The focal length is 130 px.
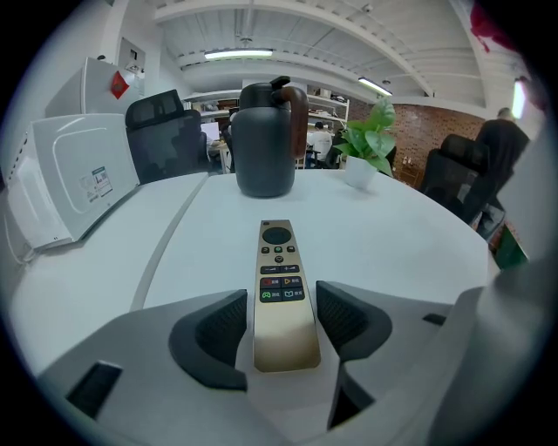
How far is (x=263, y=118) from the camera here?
0.599 ft

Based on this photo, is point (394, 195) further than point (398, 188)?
No

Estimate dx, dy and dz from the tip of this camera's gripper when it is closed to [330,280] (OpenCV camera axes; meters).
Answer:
(0.042, 0.007, 0.013)

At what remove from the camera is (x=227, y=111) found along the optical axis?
2050 mm

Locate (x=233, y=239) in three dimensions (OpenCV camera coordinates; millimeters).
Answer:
(-63, 26, 167)

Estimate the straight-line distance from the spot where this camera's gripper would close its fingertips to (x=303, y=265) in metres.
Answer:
0.033

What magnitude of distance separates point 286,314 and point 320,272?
0.066 metres

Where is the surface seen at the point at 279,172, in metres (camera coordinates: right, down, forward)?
(-0.002, -0.093, 0.241)

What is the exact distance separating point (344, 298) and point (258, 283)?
6.3 cm

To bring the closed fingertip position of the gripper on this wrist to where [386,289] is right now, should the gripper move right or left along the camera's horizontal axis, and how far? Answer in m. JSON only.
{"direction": "right", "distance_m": 0.105}

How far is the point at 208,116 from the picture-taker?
6.876 ft

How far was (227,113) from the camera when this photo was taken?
2.096 meters

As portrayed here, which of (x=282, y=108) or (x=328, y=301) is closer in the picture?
(x=328, y=301)

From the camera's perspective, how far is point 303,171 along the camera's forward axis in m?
0.471

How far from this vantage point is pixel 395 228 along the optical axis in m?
0.196

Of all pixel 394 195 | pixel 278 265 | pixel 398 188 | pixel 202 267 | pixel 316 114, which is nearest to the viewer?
pixel 278 265

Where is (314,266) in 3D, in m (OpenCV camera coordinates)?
(0.037, 0.051, 0.136)

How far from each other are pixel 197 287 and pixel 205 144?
6.915 ft

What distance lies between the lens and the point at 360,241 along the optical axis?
0.170 m

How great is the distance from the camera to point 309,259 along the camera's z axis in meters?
0.145

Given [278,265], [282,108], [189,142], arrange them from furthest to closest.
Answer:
[189,142] → [282,108] → [278,265]

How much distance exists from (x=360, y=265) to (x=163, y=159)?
3.100ft

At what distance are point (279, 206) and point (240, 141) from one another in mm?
140

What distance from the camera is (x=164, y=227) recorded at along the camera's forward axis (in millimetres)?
165

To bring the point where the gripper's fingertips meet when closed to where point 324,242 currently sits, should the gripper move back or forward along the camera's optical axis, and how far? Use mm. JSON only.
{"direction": "forward", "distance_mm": 58}

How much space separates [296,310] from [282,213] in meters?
0.162

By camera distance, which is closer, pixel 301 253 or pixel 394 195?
pixel 301 253
